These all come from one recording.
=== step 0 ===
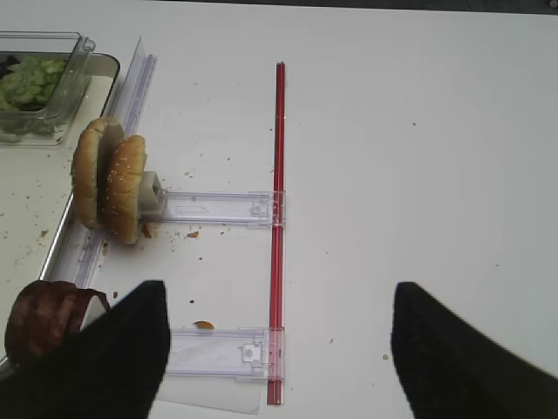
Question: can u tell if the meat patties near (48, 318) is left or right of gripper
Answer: Left.

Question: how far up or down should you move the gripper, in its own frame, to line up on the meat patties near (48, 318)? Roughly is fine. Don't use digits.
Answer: Down: four inches.

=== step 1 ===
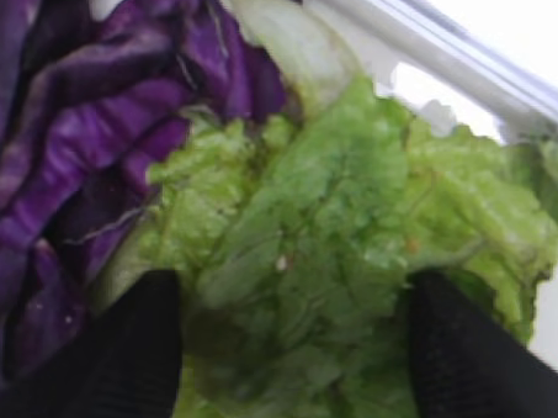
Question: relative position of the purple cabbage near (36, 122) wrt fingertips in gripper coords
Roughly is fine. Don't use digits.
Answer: Left: two inches / up: one inch / forward: one inch.

